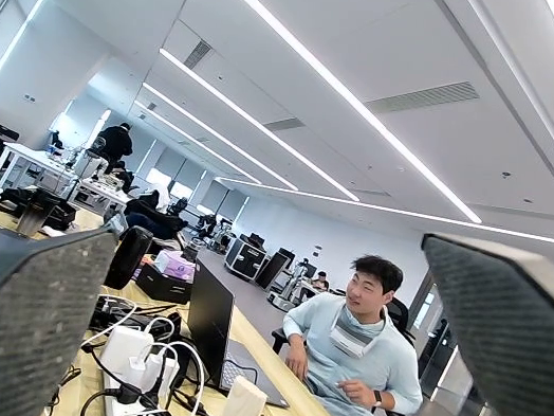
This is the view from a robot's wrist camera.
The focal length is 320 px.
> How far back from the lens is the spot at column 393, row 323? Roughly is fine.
Depth: 5 feet.
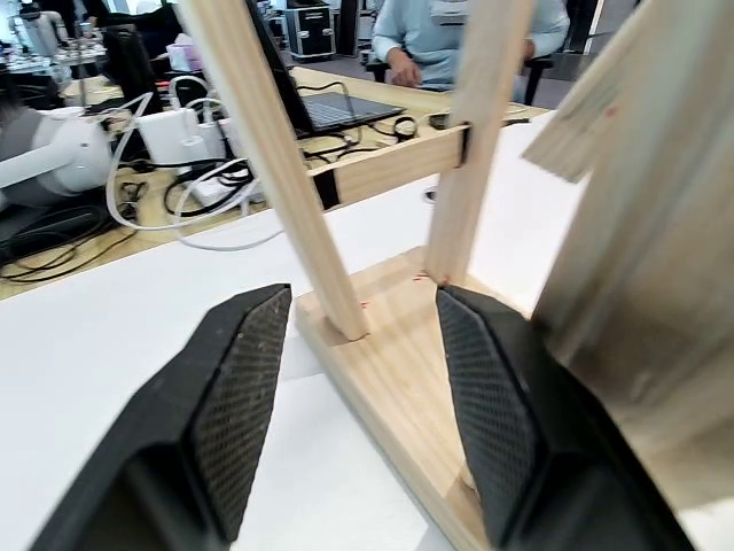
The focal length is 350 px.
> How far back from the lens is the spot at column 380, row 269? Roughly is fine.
Depth: 1 foot.
